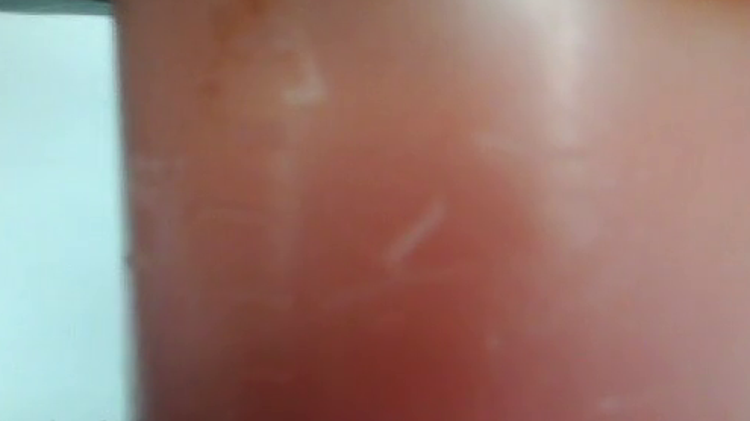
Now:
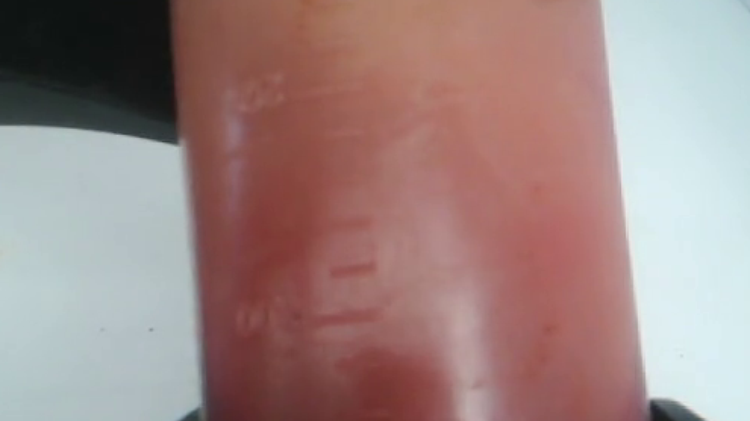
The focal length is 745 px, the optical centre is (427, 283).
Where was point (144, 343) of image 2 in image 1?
out of view
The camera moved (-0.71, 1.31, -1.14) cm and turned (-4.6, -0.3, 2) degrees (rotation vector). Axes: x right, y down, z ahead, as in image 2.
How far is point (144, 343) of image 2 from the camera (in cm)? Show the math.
In image 1: out of view, so can't triangulate
Depth ~ 36.7 cm
